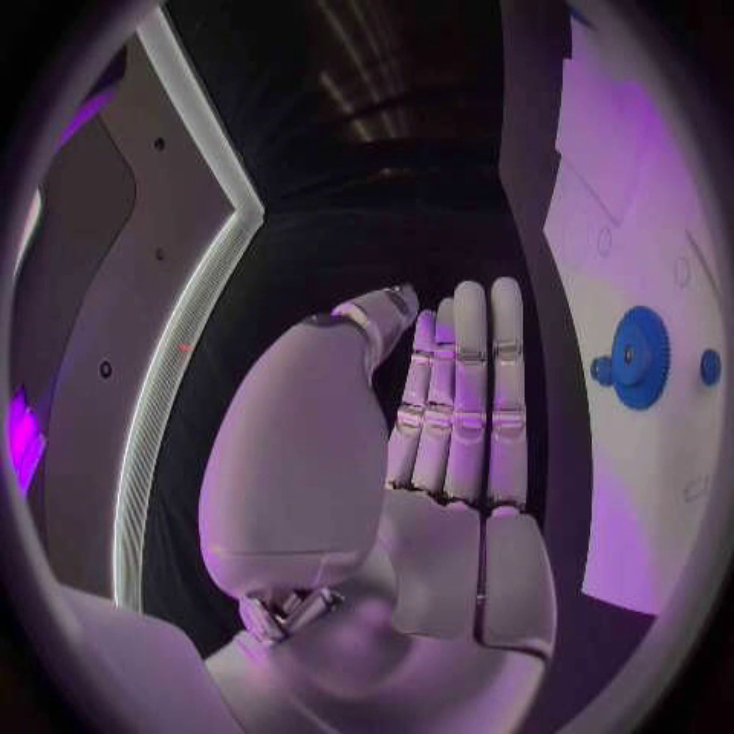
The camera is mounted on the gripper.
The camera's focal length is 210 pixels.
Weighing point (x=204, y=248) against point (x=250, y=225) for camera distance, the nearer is point (x=204, y=248).
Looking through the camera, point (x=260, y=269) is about 1.052 metres away.
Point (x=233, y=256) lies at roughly 1.168 metres from the camera.
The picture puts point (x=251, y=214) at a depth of 1.192 metres.
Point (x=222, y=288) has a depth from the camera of 1.158 metres.
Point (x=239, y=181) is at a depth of 1.037 metres.
